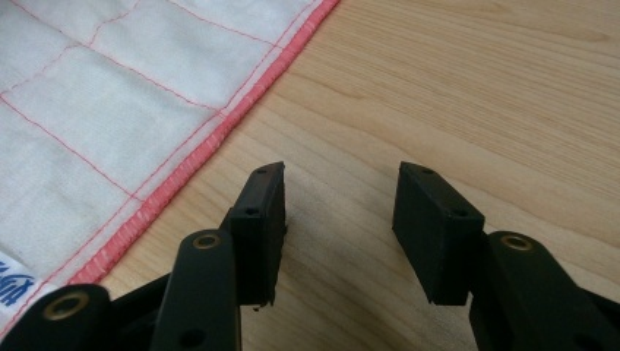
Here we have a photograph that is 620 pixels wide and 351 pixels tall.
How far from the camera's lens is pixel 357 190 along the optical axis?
0.116m

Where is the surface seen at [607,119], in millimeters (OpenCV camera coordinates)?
(122, -23, 130)

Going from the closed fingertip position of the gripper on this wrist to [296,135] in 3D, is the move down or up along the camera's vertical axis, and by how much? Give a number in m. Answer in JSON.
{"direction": "up", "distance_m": 0.023}

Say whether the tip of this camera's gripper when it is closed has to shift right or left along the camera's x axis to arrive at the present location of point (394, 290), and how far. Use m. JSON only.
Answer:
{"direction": "right", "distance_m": 0.017}

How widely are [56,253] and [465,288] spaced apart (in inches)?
4.91

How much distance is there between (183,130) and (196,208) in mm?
36

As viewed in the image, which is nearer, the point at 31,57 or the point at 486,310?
the point at 486,310

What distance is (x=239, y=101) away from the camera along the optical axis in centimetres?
13.7

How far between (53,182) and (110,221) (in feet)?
0.103

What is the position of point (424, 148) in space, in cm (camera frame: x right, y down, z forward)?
(4.5, -1.0, 12.4)

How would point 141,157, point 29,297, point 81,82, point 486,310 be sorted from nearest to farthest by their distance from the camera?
point 486,310 → point 29,297 → point 141,157 → point 81,82

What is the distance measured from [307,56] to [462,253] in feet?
0.380

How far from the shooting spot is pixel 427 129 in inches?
5.07

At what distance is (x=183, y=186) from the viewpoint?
11.8 centimetres

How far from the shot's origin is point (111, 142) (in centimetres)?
12.8

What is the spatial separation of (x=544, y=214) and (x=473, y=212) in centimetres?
6.2

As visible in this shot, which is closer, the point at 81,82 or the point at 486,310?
the point at 486,310

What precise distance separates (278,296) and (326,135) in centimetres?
6.3

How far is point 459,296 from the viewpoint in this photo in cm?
7.1

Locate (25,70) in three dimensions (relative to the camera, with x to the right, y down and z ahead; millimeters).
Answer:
(-135, -50, 150)

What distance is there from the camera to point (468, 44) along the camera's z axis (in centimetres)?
15.4

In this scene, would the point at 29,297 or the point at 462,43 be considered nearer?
the point at 29,297

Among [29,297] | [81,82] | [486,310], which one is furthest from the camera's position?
[81,82]

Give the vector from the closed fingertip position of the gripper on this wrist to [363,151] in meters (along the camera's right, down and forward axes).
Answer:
(0.012, -0.016, 0.012)

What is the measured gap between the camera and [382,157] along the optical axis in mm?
123

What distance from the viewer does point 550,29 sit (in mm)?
158

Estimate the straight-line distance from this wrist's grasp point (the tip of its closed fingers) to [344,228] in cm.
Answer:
1.3
